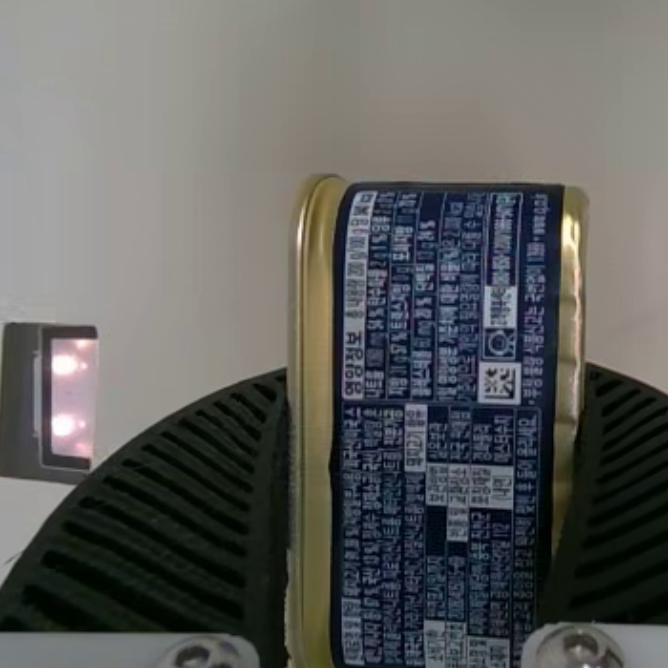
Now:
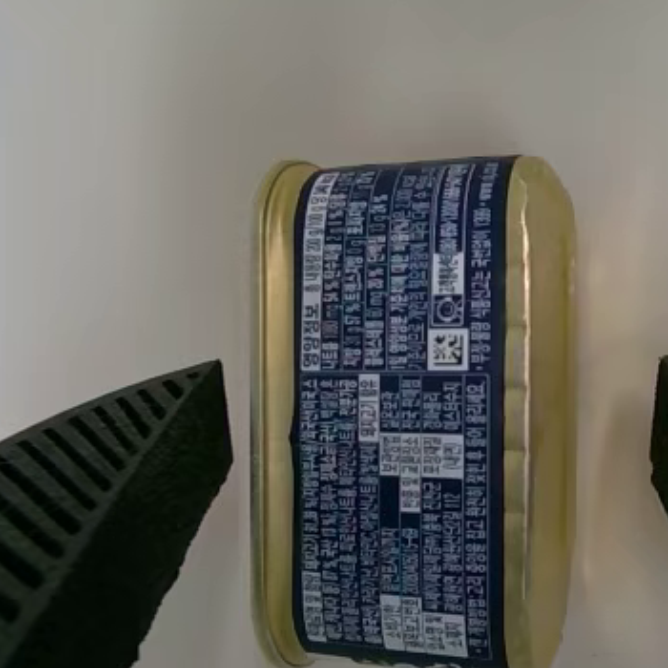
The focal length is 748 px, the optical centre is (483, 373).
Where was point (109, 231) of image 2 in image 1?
[210, 236]
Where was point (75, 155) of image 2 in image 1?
[182, 173]
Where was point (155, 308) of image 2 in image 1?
[248, 298]
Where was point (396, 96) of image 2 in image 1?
[450, 126]
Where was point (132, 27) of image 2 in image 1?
[232, 69]
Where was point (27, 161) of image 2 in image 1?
[141, 178]
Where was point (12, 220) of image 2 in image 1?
[127, 226]
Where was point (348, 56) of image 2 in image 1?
[411, 93]
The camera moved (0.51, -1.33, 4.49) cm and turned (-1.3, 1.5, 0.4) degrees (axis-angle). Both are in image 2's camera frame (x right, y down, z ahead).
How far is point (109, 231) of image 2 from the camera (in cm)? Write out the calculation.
In image 1: (210, 236)
Lens distortion: small
Corrected for the turn = (210, 236) rotated by (1.3, -1.5, -0.4) degrees = (185, 219)
Disparity in x = 185 - 109 = 76 px
Pixels from centre = 185 - 483 = -298 px
Depth = (focal length × move right - pixels from centre × move ahead) / disparity = (748 × 0.51 - (-298) × 4.49) / 76 = (381.48 - (-1338.02)) / 76 = 1719.5 / 76 = 22.6 cm
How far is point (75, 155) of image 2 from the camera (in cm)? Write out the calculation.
In image 1: (182, 173)
Lens distortion: small
Corrected for the turn = (182, 173) rotated by (1.3, -1.5, -0.4) degrees = (156, 155)
Disparity in x = 156 - 75 = 81 px
Pixels from centre = 156 - 483 = -327 px
Depth = (focal length × move right - pixels from centre × move ahead) / disparity = (748 × 0.51 - (-327) × 4.49) / 81 = (381.48 - (-1468.23)) / 81 = 1849.71 / 81 = 22.8 cm
